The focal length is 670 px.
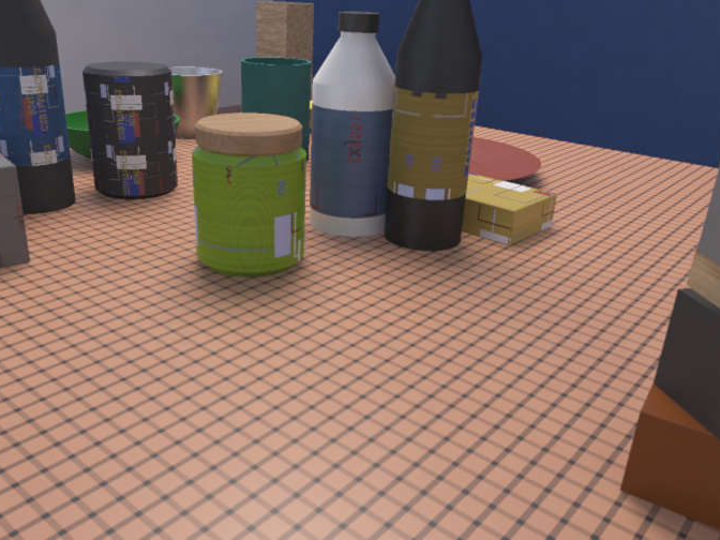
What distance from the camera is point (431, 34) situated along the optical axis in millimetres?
449

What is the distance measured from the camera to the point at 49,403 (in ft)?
0.98

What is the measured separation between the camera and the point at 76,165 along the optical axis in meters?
0.68

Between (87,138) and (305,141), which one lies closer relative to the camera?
(87,138)

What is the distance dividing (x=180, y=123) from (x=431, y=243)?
1.429ft

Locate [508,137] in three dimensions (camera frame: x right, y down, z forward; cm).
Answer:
(19.9, -17.8, 90.9)

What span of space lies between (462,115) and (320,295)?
163 millimetres

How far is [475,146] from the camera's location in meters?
0.79

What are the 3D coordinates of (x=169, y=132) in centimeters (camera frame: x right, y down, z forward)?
(-16.7, -12.1, 58.2)

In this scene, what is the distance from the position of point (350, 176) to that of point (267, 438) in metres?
0.26

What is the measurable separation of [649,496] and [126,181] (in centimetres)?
46.9

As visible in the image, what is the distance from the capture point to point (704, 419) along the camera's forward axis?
24.7 centimetres

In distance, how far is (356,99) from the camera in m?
0.48

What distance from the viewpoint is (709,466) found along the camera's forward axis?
0.812ft

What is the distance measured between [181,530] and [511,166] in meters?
0.56

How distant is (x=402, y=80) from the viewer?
468 mm

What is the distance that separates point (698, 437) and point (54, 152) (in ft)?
1.60

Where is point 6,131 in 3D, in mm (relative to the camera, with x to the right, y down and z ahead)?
(-273, -107, 506)

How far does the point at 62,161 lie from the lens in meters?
0.54
